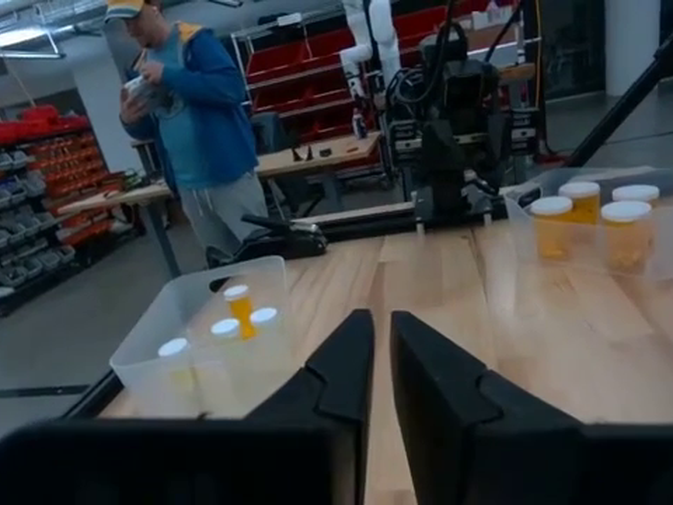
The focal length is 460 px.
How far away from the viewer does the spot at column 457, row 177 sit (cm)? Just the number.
71.2

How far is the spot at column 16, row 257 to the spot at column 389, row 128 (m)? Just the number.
4.564

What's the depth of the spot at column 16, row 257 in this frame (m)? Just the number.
4.067

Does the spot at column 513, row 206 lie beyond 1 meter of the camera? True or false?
false

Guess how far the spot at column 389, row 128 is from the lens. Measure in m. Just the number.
0.563

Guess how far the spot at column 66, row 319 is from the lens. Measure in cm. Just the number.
334.1

